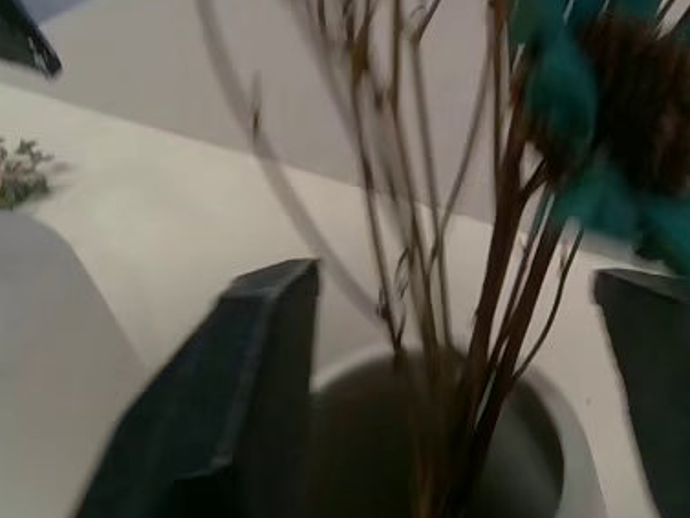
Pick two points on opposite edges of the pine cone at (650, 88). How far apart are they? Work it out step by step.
Actual size ≈ 2.3 cm
Opposite edges: (642, 23), (663, 192)
Size in pixels = sqrt((663 - 642)^2 + (192 - 23)^2) = 170 px
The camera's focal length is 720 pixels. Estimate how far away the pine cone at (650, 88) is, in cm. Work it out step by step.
Depth = focal length * actual size / size in pixels = 720 * 2.3 / 170 = 9.7 cm
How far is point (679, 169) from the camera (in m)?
0.097
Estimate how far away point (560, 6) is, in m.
0.100
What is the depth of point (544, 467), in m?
0.147
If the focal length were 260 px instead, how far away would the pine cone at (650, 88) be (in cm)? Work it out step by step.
Depth = focal length * actual size / size in pixels = 260 * 2.3 / 170 = 3.5 cm
